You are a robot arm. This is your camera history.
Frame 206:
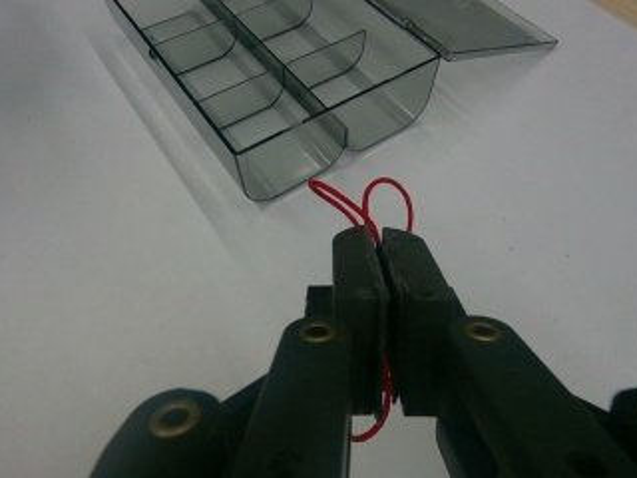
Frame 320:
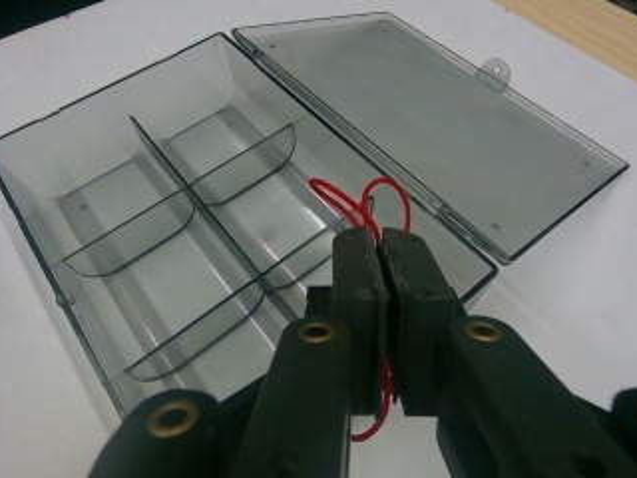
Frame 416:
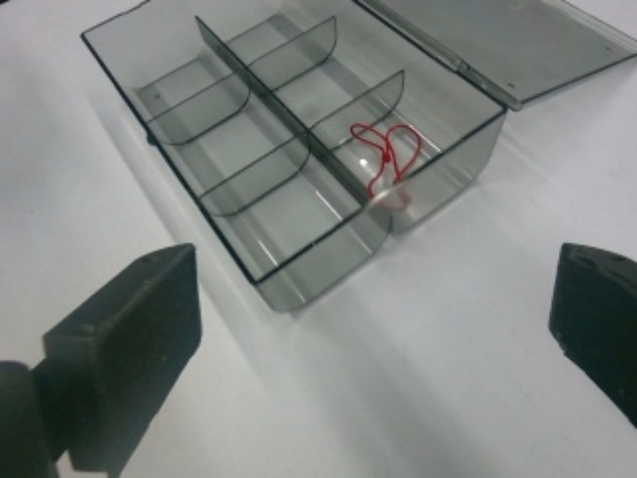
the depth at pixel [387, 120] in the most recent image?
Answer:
22.6 cm.
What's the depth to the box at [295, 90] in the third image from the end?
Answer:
I'd say 25.2 cm.
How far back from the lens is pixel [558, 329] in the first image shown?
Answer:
The depth is 18.6 cm.
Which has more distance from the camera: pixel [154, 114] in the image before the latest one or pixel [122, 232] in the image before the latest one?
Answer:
Pixel [154, 114] in the image before the latest one is farther.
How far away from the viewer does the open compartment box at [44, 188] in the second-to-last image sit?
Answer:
Its depth is about 22.0 cm.
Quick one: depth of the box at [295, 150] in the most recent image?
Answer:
20.9 cm or so.
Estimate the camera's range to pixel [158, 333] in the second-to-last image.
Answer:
18.6 cm from the camera.
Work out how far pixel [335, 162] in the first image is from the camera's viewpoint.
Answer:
Approximately 24.0 cm.
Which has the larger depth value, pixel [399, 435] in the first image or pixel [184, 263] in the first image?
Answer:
That's pixel [184, 263] in the first image.
